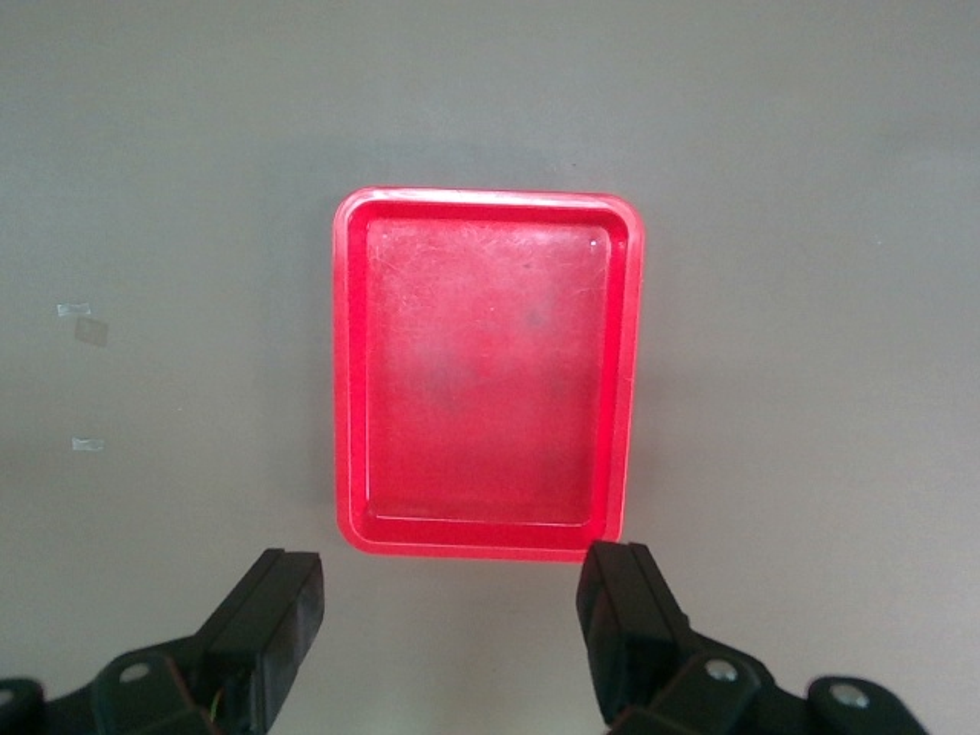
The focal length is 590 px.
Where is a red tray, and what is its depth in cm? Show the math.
Location: (487, 305)
Edge pixels: (478, 556), (489, 192)
Apparent size = √((489 - 478)² + (556 - 192)²) = 364 px
Physical size ≈ 33.0 cm
Depth = focal length × physical size / apparent size = 590 × 33.0 / 364 = 53.5 cm
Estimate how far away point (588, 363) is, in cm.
54.5
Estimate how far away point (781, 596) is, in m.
0.58
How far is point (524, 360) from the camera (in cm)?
54.6
